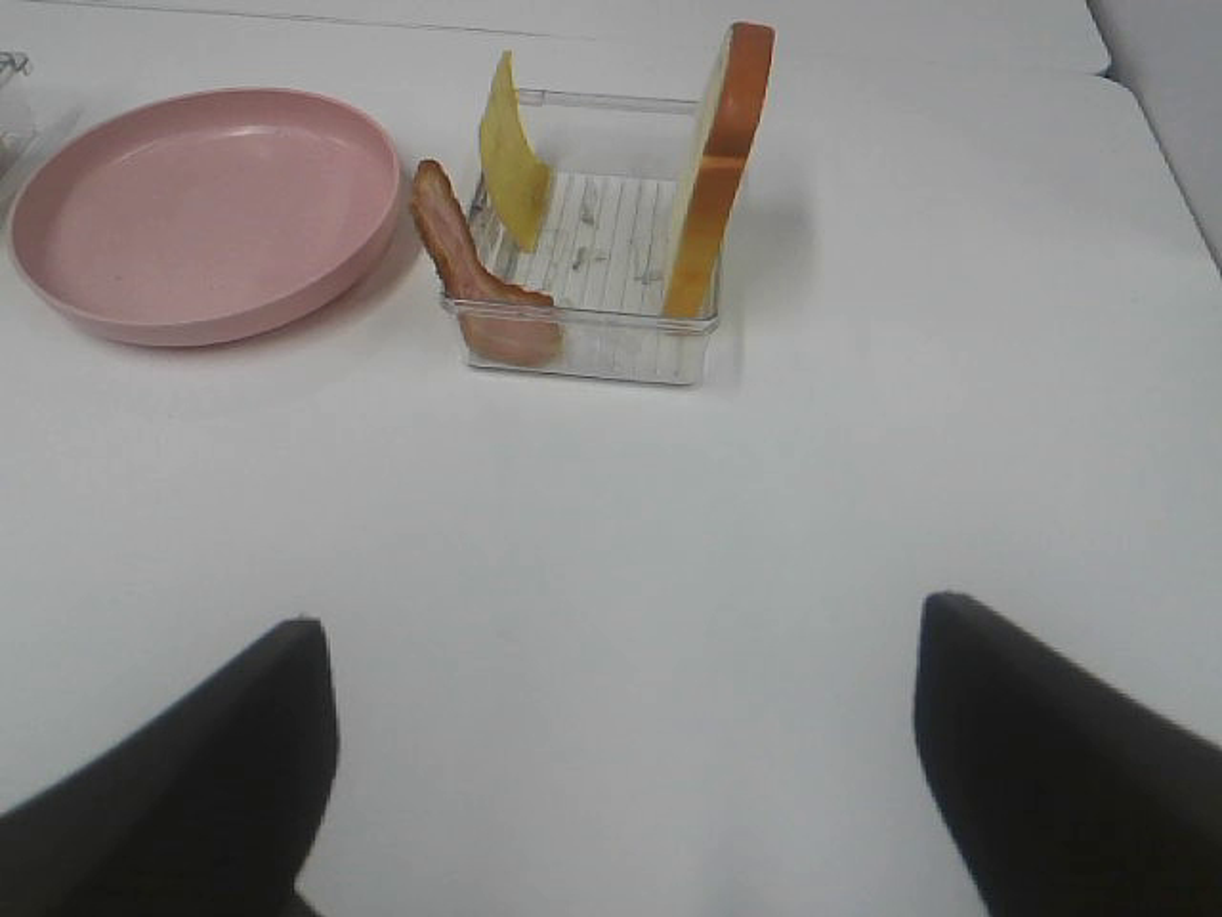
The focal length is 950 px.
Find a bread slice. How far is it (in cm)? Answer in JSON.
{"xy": [732, 106], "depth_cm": 40.7}
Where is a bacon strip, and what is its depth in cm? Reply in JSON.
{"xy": [520, 342], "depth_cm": 46.3}
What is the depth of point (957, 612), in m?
0.109
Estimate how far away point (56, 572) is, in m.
0.406
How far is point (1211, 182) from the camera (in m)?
0.561
